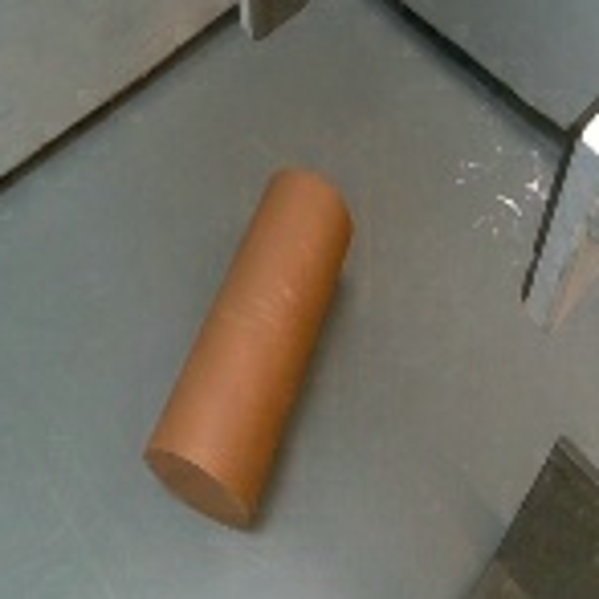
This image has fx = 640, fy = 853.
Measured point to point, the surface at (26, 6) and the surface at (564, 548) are 0.294 m apart.
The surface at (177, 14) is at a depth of 0.345 m.
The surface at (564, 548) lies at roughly 0.203 m from the camera.
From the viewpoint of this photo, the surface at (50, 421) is 0.265 m away.
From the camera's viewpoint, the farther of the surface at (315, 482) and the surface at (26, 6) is the surface at (26, 6).
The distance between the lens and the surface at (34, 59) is 0.316 m.
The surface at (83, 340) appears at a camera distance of 0.280 m.
